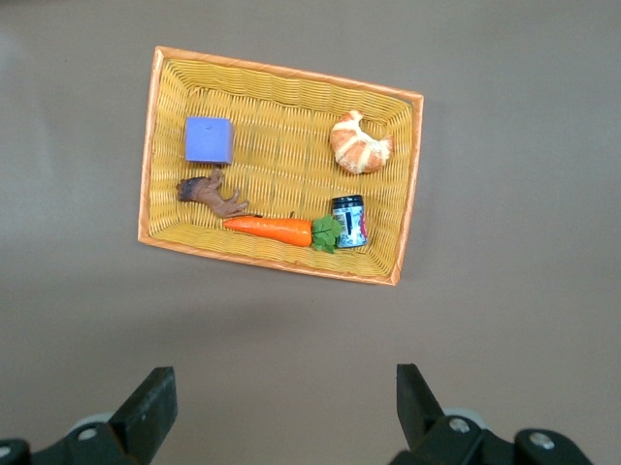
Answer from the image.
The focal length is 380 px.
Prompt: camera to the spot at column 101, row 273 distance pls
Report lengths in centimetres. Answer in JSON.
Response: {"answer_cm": 61.2}

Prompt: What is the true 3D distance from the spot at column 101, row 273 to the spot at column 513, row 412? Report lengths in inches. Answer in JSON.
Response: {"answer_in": 29.0}

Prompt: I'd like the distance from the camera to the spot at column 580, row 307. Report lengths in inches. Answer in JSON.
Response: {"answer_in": 25.0}

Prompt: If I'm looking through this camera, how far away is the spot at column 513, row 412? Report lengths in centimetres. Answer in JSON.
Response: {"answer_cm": 64.3}

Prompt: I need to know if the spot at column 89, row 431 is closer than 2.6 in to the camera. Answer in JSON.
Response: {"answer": false}

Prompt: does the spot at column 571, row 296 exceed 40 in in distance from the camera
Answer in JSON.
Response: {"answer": false}

